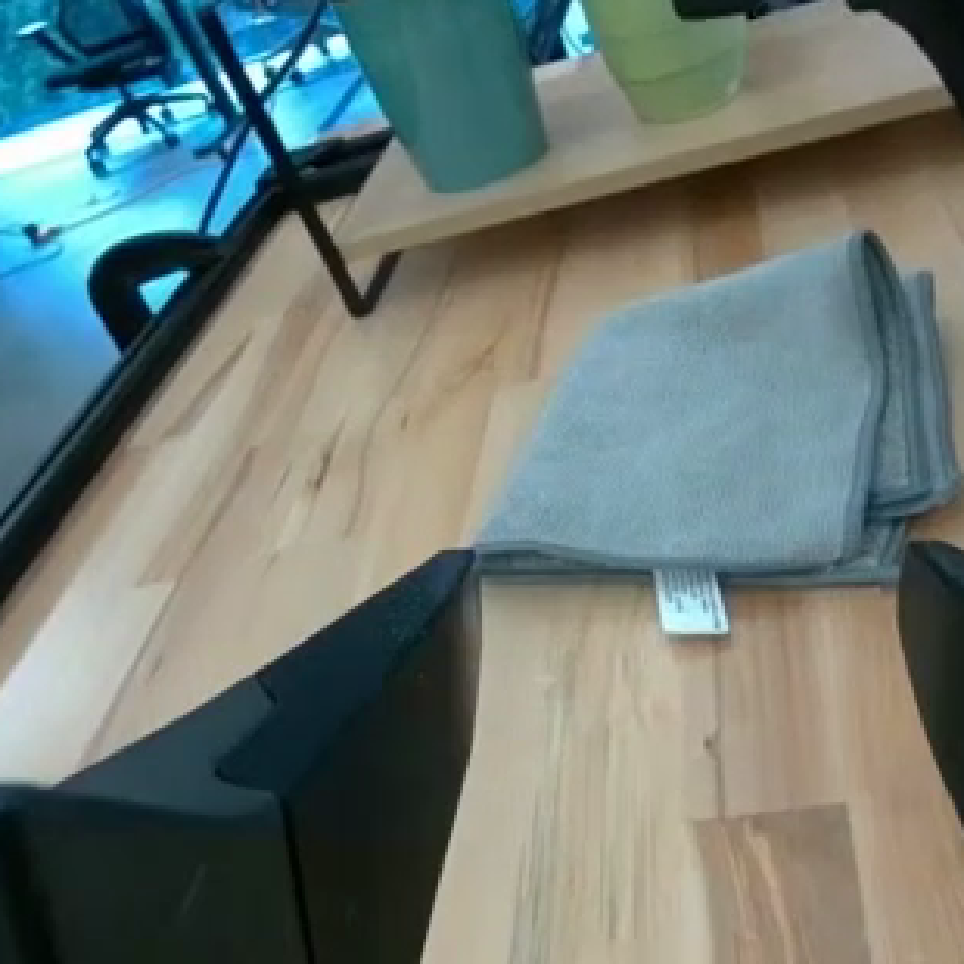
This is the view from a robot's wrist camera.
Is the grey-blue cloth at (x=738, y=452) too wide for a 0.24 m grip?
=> No.
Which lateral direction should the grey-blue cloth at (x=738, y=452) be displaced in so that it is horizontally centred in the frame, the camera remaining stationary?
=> Left.
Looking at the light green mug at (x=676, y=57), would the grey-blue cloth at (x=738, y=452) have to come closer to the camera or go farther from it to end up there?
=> Farther.
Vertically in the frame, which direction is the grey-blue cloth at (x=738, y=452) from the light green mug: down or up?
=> Down.
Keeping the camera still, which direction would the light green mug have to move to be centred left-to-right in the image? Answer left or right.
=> Left.
